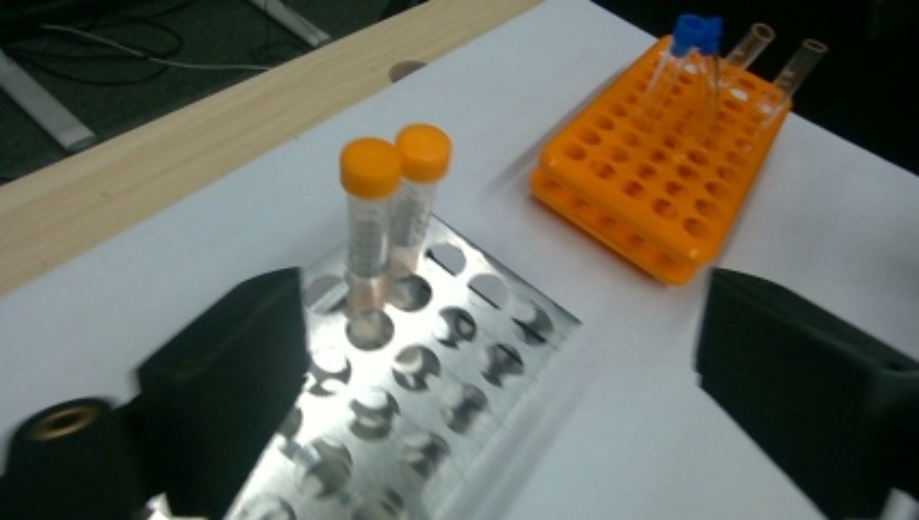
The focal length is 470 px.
Find the depth of the orange cap at column 371, row 161.
[a] 15.7 cm
[b] 8.3 cm
Answer: a
how wide the orange cap at column 371, row 161 is?
[a] 3.6 cm
[b] 1.9 cm
Answer: b
How far does the orange-capped tube at column 423, row 141 lie from the point of view of this shot?
[a] 9.9 cm
[b] 3.4 cm
[c] 16.9 cm
[d] 5.8 cm
Answer: c
What's the depth of the orange rack in this frame?
[a] 30.1 cm
[b] 15.2 cm
Answer: a
